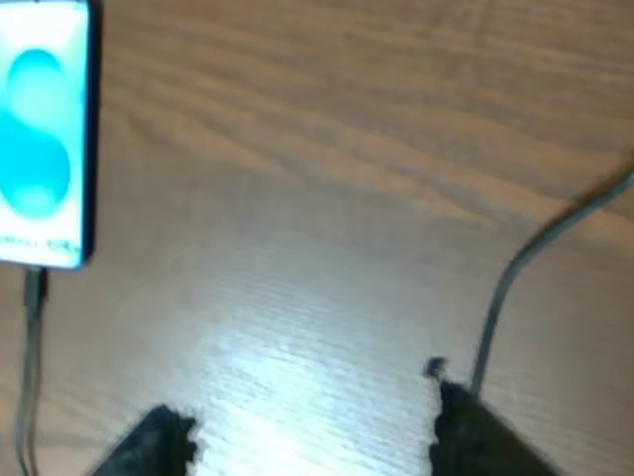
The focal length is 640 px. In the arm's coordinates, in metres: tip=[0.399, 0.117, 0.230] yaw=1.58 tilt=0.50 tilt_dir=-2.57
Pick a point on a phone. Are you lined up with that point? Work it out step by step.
Phone: pixel (39, 131)
Spot straight below the gripper: (421, 281)
Error right in the picture ≈ -0.218 m
Error up in the picture ≈ 0.081 m
Picture right, in the arm's axes = (cos(yaw), sin(yaw)) = (cos(1.58), sin(1.58)) = (-0.009, 1.000)
Picture up, in the arm's axes = (-sin(yaw), cos(yaw)) = (-1.000, -0.009)
Move = error right × picture right + error up × picture up = -0.218 × (-0.009, 1.000) + 0.081 × (-1.000, -0.009) = (-0.079, -0.219) m
Target = tip + move = (0.399, 0.117) + (-0.079, -0.219) = (0.320, -0.102) m
Distance to move = √((-0.079)² + (-0.219)²) = 0.233 m
Lined up (within 0.02 m)? 0.233 ≥ 0.02, so no
